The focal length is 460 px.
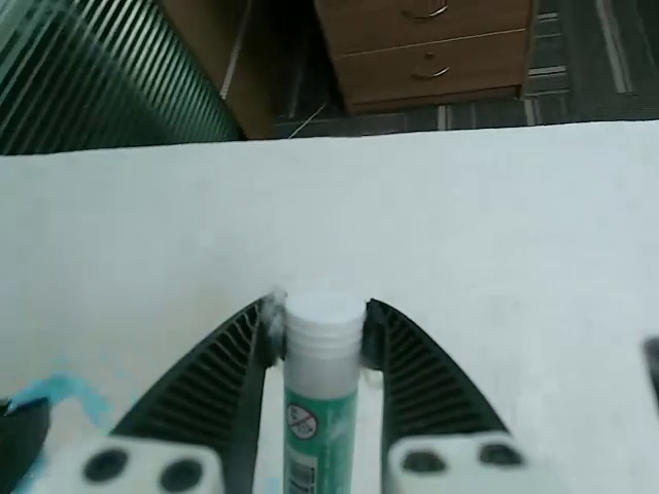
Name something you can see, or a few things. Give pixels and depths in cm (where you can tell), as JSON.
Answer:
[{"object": "blue pouch", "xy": [58, 396]}, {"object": "wooden drawer cabinet", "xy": [431, 45], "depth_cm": 121.7}, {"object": "glue stick", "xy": [320, 360], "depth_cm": 12.2}]

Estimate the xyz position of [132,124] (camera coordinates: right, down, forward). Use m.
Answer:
(-0.448, -0.267, 1.008)

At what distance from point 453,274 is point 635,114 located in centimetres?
118.7

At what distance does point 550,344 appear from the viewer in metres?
0.339

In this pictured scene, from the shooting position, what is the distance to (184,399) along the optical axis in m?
0.092

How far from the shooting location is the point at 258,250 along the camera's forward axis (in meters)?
0.443

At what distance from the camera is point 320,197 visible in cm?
45.6

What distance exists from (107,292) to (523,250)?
0.392 m

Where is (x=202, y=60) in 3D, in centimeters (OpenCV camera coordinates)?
(-34.9, -47.7, 118.5)

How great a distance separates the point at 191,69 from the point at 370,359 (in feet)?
3.919

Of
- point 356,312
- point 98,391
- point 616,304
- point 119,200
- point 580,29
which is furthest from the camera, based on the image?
point 580,29

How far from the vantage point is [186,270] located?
45.3cm

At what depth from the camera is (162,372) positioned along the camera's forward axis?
40.6 centimetres

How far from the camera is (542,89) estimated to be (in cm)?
137.5

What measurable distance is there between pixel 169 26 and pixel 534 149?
0.982 m

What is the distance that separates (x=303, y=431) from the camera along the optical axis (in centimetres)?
13.1

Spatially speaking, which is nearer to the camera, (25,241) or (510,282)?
(510,282)

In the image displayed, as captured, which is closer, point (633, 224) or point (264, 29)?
point (633, 224)
